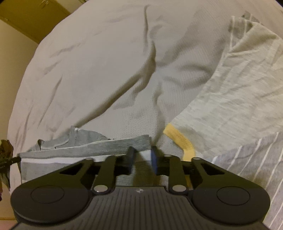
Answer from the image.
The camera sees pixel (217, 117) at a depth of 4.1 inches.
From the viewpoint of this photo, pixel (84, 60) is 11.7 inches away.
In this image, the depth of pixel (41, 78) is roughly 18.0 inches.
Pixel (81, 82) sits 10.8 inches from the camera.
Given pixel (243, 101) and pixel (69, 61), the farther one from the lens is pixel (69, 61).
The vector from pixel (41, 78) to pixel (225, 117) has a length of 26.3 inches.
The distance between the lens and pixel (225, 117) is 3.9 inches.
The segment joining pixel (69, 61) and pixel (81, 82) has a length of 5.8 inches.
